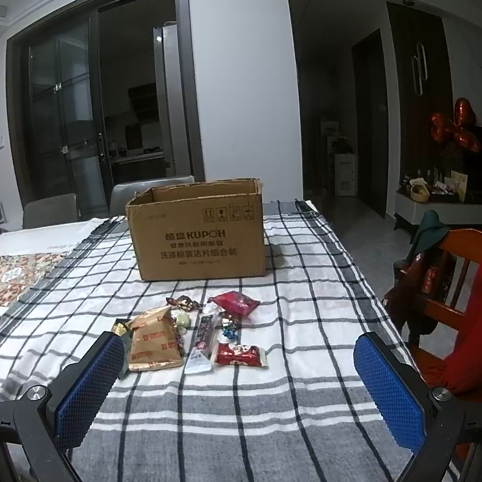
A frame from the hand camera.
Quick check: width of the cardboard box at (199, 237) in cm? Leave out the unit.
23.3
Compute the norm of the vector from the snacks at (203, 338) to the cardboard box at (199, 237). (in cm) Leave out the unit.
18.6
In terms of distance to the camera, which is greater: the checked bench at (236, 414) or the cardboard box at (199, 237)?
cardboard box
